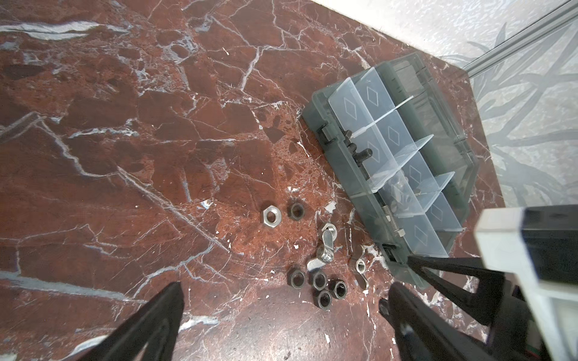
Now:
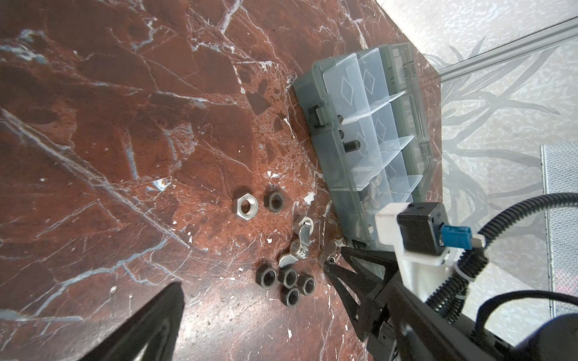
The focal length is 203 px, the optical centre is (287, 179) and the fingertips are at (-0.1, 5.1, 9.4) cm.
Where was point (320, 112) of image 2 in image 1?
[325, 130]
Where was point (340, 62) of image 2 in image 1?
[339, 87]
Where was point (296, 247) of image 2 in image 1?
[321, 251]
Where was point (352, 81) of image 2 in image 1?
[353, 99]
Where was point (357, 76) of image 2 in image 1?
[356, 94]
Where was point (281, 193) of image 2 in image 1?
[301, 204]
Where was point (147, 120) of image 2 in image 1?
[195, 160]
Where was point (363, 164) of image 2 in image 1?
[383, 169]
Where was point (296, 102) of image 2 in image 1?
[307, 127]
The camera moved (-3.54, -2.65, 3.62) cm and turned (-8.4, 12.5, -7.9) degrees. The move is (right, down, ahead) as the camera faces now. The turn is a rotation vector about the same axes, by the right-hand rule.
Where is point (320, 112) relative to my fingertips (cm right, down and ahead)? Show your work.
In image 1: (325, 130)
Lens distortion: small
Corrected for the turn = (325, 130) rotated by (8.4, -12.5, 7.9) degrees = (290, 101)
Disparity in x = 290 − 320 = -30 px
Pixels from centre = 290 − 287 = 3 px
Depth = (focal length × move right − pixels from centre × move ahead) / disparity = (203 × (-3.54) − 3 × 3.62) / (-30) = (-718.62 − 10.86) / (-30) = -729.48 / (-30) = 24.3 cm
Right of the camera ≈ 3.9 cm
Down from the camera ≈ -7.6 cm
Offset = (right, down, depth) − fingertips = (3.9, -7.6, 24.3) − (-0.1, 5.1, 9.4) = (4.0, -12.7, 14.9) cm
Between the fingers? no
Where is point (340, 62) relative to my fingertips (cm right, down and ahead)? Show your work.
In image 1: (339, 87)
Lens distortion: small
Corrected for the turn = (339, 87) rotated by (8.4, -12.5, 7.9) degrees = (310, 58)
Disparity in x = 310 − 340 = -30 px
Pixels from centre = 310 − 287 = 23 px
Depth = (focal length × move right − pixels from centre × move ahead) / disparity = (203 × (-3.54) − 23 × 3.62) / (-30) = (-718.62 − 83.26) / (-30) = -801.88 / (-30) = 26.7 cm
Right of the camera ≈ 6.9 cm
Down from the camera ≈ -14.5 cm
Offset = (right, down, depth) − fingertips = (6.9, -14.5, 26.7) − (-0.1, 5.1, 9.4) = (7.0, -19.6, 17.3) cm
Between the fingers? no
